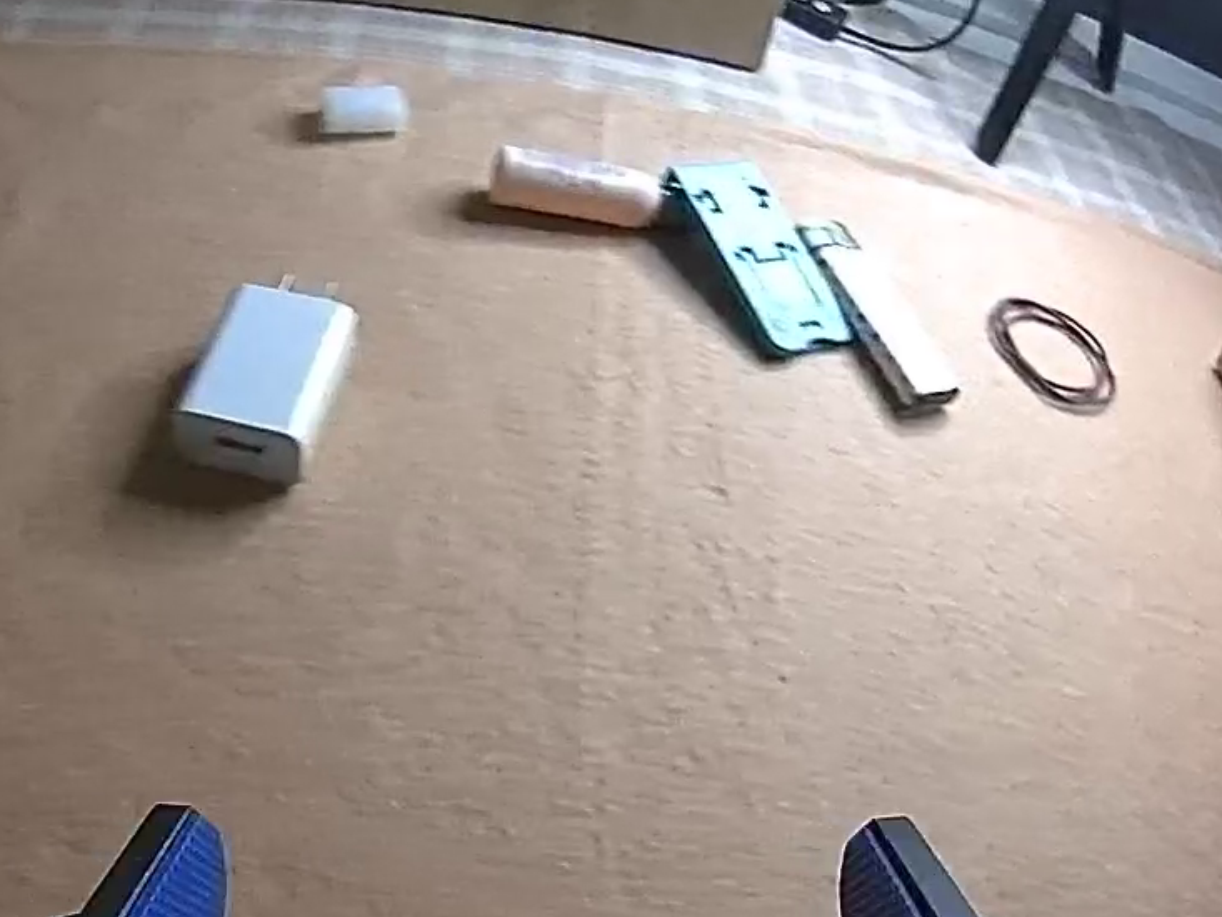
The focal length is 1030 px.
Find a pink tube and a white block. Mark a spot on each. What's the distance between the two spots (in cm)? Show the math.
Pink tube: at (572, 189), depth: about 32.0 cm
White block: at (359, 110), depth: about 33.4 cm
Gap in the image plane: about 8.2 cm
Depth gap = 33.4 - 32.0 = 1.4 cm
Total distance = sqrt(gap in the image plane^2 + depth gap^2) = sqrt(8.2^2 + 1.4^2) = 8.3 cm
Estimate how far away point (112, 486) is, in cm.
25.1
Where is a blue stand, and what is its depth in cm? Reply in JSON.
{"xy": [756, 252], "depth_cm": 32.3}
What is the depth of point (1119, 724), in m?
0.265
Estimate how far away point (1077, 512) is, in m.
0.307
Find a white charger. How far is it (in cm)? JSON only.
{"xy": [264, 385], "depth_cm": 24.7}
